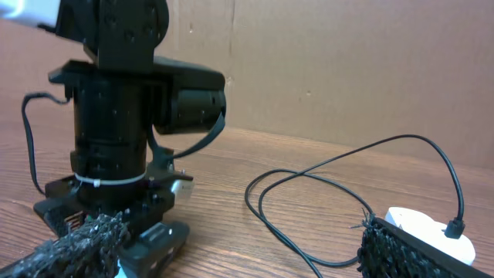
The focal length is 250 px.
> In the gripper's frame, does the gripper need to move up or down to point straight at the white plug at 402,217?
Down.
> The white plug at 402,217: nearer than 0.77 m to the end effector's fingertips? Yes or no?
Yes.
